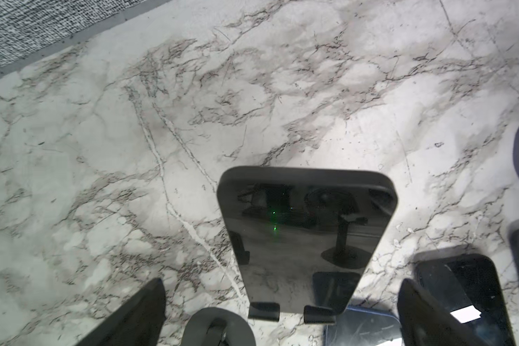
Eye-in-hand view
**so is the black phone at pixel (305, 229) left of the tool tip or what
(Y/N)**
N

**From this vantage point, how far off is the black phone at pixel (305, 229) in cm?**
Approximately 10 centimetres

